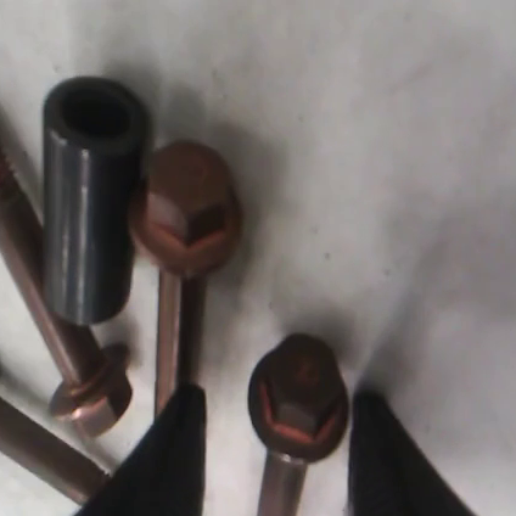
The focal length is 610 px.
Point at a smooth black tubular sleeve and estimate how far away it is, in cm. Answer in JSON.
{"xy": [94, 118], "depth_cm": 9.8}
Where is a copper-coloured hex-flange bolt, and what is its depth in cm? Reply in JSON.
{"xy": [94, 392], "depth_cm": 12.5}
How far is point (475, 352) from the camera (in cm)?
10.5
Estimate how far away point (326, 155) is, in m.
0.09
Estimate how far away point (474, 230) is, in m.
0.09
